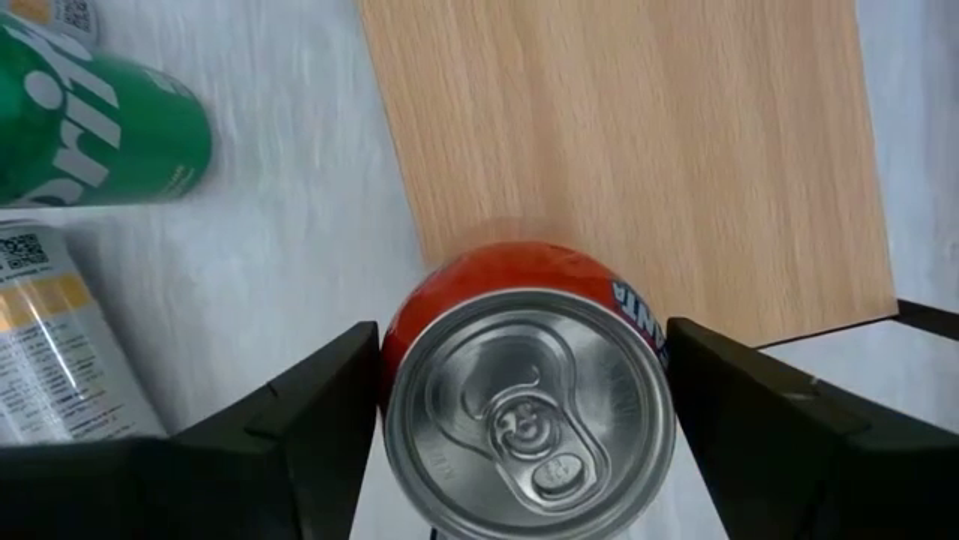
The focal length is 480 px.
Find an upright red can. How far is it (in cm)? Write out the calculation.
Location: (525, 396)
Edges: (382, 390), (669, 390)
Size in the image = 669 - 382 = 287 px
Real size ≈ 5.5 cm
Depth = focal length * real size / size in the image = 480 * 5.5 / 287 = 9.2 cm
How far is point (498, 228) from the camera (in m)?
0.208
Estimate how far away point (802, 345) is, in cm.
25.8
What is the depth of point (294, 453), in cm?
6.4
